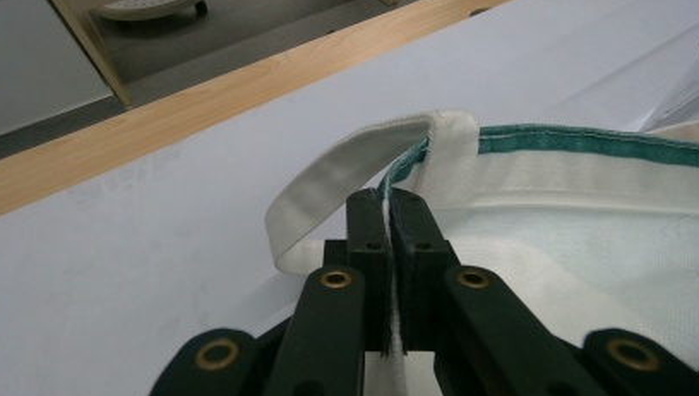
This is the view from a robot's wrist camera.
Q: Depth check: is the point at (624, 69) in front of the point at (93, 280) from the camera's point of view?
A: no
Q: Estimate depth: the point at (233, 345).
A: about 5.8 centimetres
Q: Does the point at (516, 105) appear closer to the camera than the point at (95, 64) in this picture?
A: yes
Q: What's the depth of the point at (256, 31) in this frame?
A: about 149.1 centimetres
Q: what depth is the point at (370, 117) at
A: about 32.1 centimetres
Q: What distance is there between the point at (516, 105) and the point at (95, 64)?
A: about 127.3 centimetres
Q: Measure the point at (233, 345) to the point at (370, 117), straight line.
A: about 28.1 centimetres
